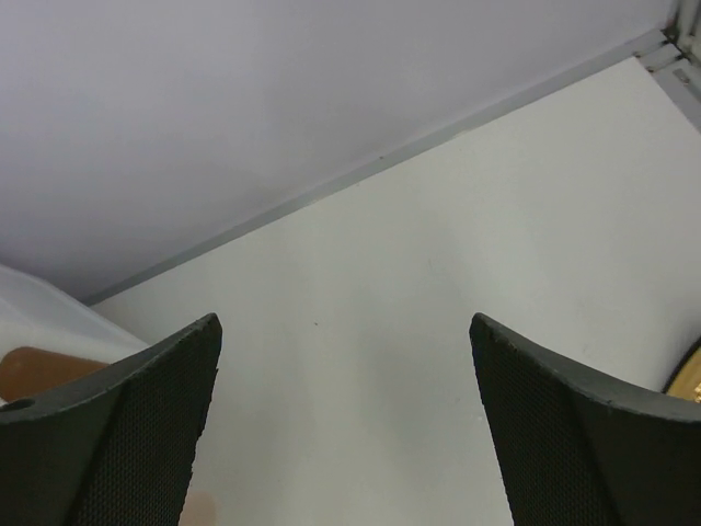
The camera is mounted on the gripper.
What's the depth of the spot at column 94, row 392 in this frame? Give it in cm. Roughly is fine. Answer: 8
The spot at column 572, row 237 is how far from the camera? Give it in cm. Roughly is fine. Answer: 47
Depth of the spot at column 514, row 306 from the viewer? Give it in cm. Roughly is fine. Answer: 46
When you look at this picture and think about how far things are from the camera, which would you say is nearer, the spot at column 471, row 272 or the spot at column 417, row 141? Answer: spot at column 471, row 272
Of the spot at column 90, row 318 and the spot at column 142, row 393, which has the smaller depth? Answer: spot at column 142, row 393
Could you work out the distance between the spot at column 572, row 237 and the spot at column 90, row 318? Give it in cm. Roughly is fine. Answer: 59
